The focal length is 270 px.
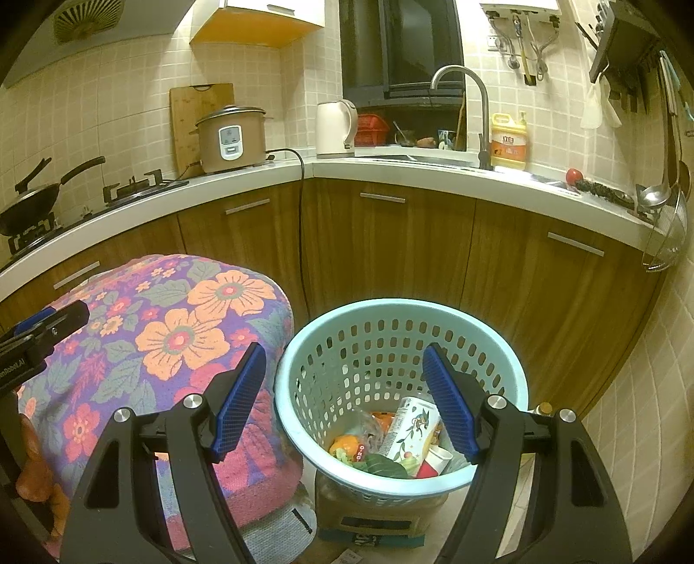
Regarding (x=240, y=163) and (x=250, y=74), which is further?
(x=250, y=74)

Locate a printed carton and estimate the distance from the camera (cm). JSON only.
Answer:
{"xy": [412, 427], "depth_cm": 31.7}

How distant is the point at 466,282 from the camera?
0.617m

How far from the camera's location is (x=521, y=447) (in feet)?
0.166

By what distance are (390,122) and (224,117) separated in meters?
0.826

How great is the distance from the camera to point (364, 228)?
77.0 cm

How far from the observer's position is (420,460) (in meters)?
0.296

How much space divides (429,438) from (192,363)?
0.310 metres

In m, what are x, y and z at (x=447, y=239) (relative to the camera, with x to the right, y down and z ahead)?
(0.243, -0.103, 0.607)

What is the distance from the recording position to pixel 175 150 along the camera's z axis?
844 millimetres

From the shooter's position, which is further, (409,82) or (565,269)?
(409,82)

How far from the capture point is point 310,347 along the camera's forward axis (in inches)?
12.38

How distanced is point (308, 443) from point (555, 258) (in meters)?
0.566

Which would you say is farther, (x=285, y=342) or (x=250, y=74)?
(x=250, y=74)

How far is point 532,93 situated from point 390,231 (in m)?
0.845

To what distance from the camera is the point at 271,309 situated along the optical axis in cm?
28.1

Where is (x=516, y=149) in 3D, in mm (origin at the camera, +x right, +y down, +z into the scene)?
(624, -487, 750)

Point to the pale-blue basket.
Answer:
[299, 417]

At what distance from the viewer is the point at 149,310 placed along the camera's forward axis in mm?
269
